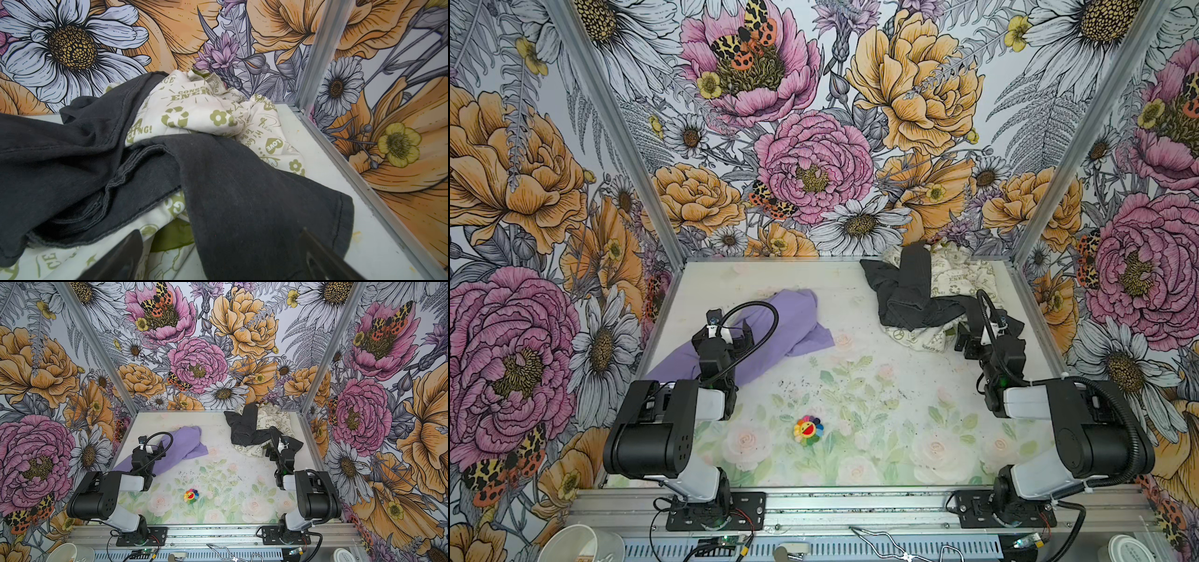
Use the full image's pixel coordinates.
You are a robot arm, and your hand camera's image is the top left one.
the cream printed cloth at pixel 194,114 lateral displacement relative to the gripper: 0.025 meters to the left
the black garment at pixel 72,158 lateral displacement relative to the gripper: 0.135 meters to the left
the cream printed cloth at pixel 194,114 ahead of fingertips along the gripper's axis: 0.103 meters
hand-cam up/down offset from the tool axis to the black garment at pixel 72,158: 0.014 meters up
